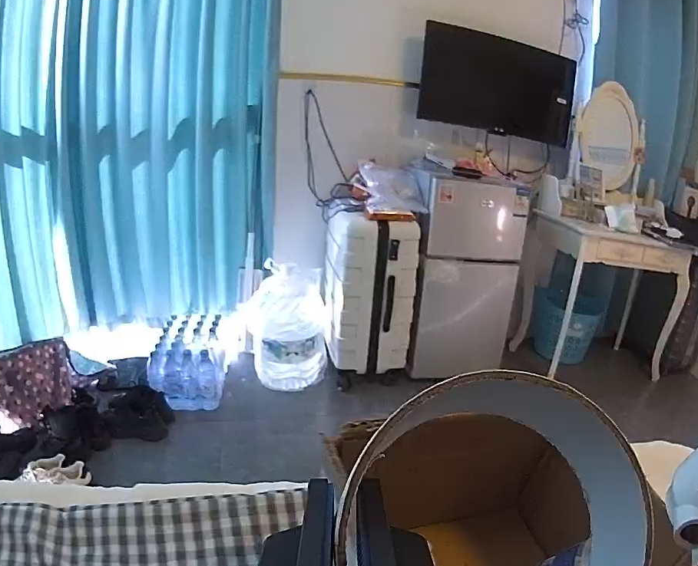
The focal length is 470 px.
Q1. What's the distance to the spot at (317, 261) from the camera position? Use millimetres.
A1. 2009 millimetres

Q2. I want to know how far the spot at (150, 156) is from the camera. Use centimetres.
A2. 180.9 centimetres

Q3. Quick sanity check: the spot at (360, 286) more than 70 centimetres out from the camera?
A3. yes

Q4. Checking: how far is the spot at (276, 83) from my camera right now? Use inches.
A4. 69.3 inches

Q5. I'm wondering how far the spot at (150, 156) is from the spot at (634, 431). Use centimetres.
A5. 226.5 centimetres

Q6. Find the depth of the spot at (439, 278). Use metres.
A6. 1.702 metres

